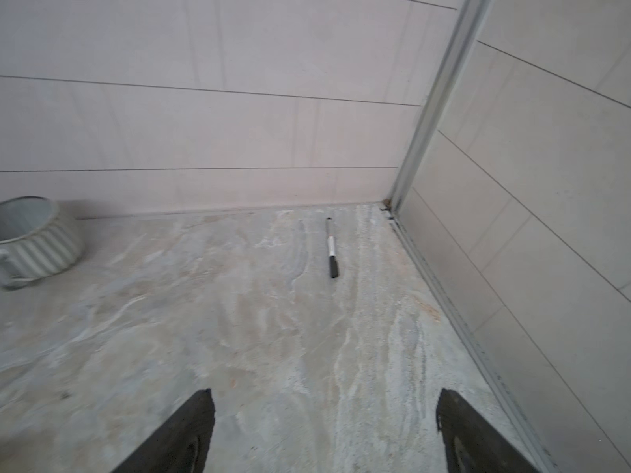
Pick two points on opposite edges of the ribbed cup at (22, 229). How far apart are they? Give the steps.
True span ≈ 12.7 cm
Endpoints: (16, 197), (33, 281)
Span in the image = √((33 − 16)² + (281 − 197)²) = 86 px
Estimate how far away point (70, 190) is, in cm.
44.2
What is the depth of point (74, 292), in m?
0.374
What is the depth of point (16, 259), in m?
0.348
